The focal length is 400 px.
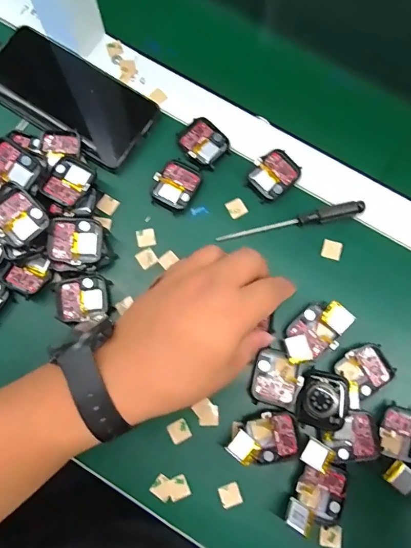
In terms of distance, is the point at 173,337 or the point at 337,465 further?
the point at 337,465

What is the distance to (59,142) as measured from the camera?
0.359 m

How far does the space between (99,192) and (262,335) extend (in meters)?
0.189

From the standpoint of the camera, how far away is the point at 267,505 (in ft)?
1.048

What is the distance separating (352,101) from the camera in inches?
35.40

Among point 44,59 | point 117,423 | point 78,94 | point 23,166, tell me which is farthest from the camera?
point 78,94

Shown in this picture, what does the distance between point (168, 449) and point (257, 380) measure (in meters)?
0.090

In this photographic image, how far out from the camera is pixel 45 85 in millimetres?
451

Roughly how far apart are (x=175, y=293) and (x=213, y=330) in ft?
0.121

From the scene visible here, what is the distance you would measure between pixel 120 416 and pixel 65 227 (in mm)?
167

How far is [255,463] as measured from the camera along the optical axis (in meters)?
0.315

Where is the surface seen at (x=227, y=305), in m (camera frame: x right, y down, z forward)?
(0.014, 0.021, 0.263)

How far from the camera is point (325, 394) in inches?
12.36

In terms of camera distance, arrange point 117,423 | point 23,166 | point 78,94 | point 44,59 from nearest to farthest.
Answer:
1. point 117,423
2. point 23,166
3. point 44,59
4. point 78,94

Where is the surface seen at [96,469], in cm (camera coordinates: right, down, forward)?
(-8.4, 14.9, 30.8)

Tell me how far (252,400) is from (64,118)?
0.405 meters

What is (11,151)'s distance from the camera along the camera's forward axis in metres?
0.330

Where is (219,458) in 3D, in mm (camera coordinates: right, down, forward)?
(11, 148, 322)

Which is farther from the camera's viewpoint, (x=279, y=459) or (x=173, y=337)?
(x=279, y=459)

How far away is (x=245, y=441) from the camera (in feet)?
1.024

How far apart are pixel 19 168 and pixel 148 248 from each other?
12.5 centimetres

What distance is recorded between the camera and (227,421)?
1.072 ft

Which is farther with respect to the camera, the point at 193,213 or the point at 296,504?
the point at 193,213
